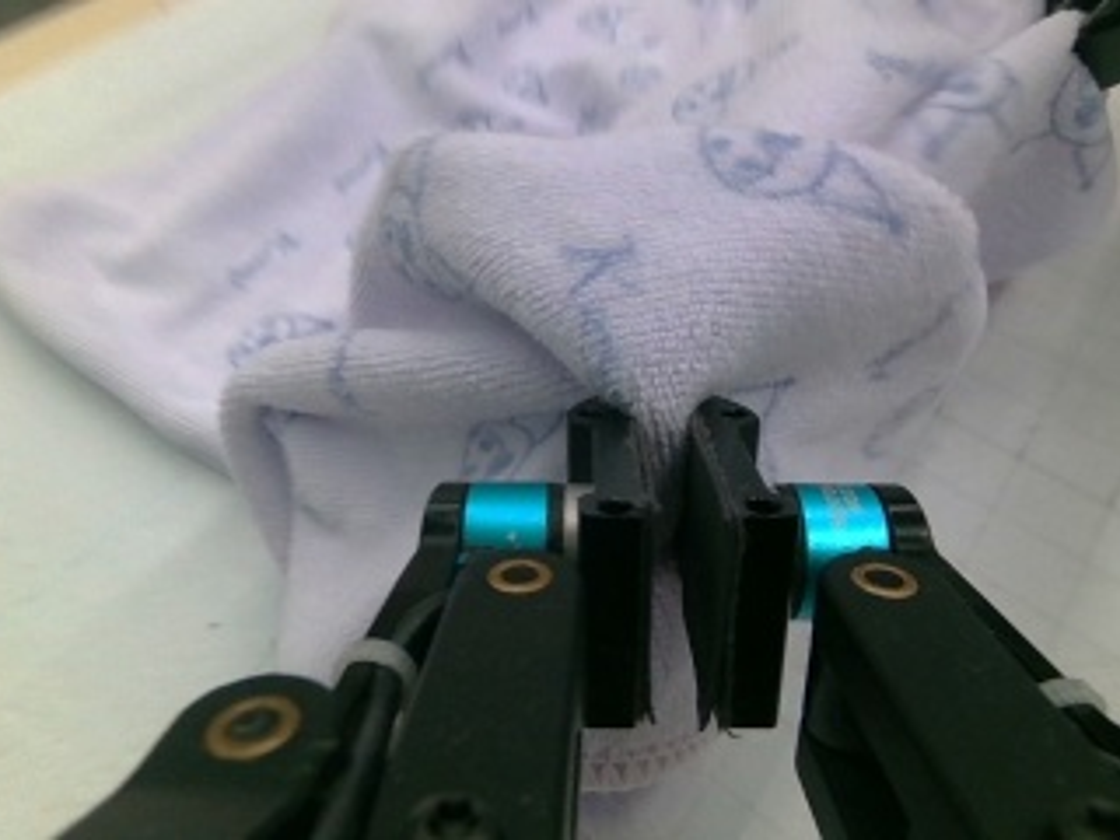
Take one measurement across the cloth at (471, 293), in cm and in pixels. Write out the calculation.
Actual size ≈ 25.7 cm
Endpoints: (138, 412), (1085, 76)
Size in the image = √((1085 − 138)² + (412 − 76)²) = 1005 px
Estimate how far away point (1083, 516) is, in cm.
19.6
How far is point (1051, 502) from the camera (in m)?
0.20
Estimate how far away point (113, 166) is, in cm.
27.5
